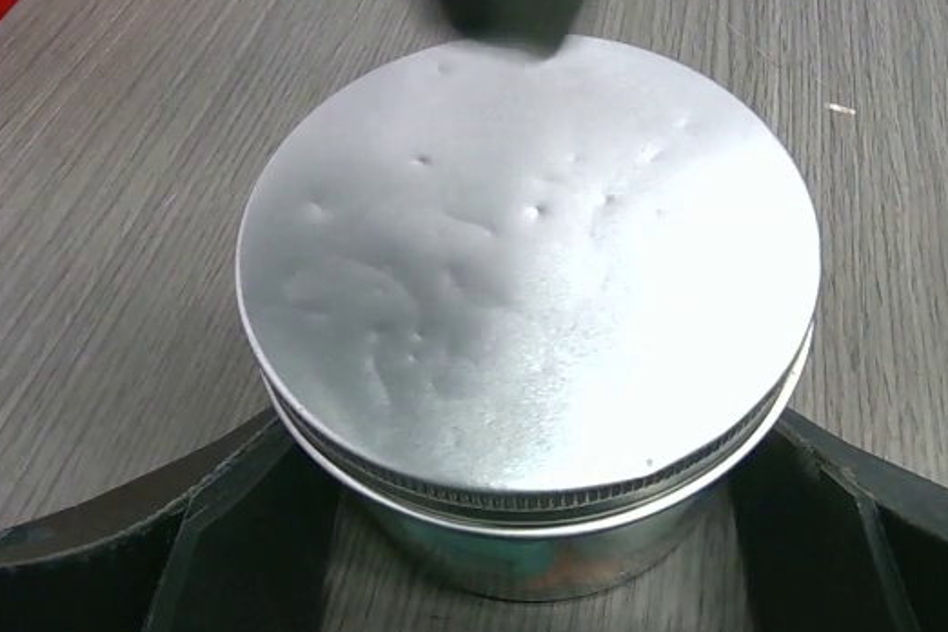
check: width of the silver screw lid located at (527,256) < 0.12 m?
A. No
B. Yes
B
